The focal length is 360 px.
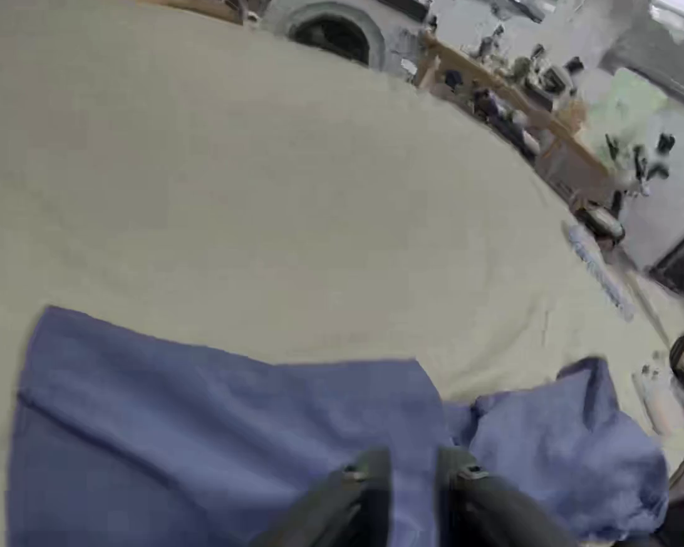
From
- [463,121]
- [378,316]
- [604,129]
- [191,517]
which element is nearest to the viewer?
[191,517]

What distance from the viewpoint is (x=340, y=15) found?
1133 mm

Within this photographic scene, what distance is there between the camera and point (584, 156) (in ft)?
5.519

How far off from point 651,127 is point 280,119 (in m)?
5.092

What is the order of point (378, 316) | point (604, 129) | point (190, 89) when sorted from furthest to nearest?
point (604, 129) > point (190, 89) > point (378, 316)

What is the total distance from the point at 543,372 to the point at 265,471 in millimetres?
290

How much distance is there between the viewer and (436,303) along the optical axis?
0.313 m

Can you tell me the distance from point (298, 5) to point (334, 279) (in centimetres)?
128.5

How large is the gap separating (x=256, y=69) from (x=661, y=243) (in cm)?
498.6

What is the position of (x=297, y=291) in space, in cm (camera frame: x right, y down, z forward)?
(-3.2, 1.2, 25.2)

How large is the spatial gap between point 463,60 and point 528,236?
3.632ft

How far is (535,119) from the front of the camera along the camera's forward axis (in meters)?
1.520

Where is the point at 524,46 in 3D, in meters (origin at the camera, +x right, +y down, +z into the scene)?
(3.101, -4.247, 5.071)

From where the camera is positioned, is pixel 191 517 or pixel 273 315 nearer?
pixel 191 517

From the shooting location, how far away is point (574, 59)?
3186mm

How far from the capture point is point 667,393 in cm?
38.7

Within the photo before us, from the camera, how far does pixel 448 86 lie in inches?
221.61

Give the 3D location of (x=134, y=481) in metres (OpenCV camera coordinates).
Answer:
(-0.097, 0.089, 0.127)

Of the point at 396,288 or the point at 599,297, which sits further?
the point at 599,297

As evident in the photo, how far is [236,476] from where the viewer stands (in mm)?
146

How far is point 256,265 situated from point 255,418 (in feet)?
0.381

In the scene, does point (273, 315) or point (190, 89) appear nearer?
point (273, 315)

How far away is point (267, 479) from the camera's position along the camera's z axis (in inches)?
6.01
